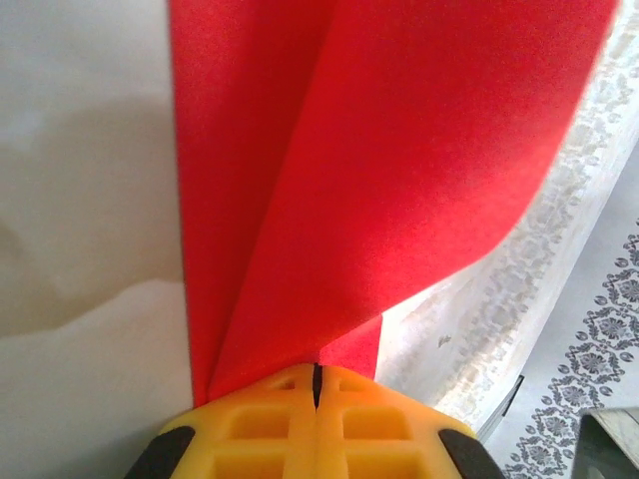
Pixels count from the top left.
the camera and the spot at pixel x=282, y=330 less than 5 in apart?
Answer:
Yes
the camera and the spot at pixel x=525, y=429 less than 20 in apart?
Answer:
No
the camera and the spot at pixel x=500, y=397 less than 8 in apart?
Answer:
No
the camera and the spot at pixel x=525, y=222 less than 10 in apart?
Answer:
Yes
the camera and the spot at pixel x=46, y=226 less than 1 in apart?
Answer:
No
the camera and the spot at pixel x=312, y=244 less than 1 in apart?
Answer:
No
